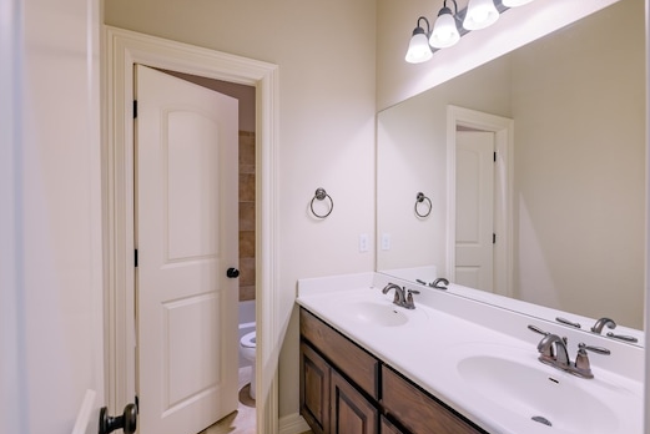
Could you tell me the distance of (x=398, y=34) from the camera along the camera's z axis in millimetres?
1845

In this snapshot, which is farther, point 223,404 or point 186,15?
point 223,404

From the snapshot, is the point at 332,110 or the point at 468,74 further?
the point at 332,110

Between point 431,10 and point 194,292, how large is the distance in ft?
6.43

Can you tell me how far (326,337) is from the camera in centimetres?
156

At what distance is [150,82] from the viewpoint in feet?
5.23

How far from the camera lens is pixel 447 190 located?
5.44 feet

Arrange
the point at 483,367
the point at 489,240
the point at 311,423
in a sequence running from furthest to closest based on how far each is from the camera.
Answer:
1. the point at 311,423
2. the point at 489,240
3. the point at 483,367

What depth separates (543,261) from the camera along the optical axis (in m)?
1.20

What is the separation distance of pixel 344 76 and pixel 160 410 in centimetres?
214

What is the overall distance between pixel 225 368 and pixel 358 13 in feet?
7.75

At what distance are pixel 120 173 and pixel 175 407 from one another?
4.15 ft

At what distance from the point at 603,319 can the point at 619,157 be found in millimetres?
521

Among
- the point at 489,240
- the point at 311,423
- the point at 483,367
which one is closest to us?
the point at 483,367

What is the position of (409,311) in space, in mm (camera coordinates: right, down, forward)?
(434, 478, 1606)

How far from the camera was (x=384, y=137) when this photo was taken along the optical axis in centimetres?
202

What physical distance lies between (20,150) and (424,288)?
1.68m

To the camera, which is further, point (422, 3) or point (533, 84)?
point (422, 3)

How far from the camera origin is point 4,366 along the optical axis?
255 millimetres

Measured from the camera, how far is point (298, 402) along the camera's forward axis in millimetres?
1898

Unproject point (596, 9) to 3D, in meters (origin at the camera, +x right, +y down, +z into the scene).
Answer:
(0.86, -0.66, 0.98)

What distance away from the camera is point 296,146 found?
1824mm

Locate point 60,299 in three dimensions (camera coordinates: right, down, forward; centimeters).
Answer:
(-32, 10, 40)
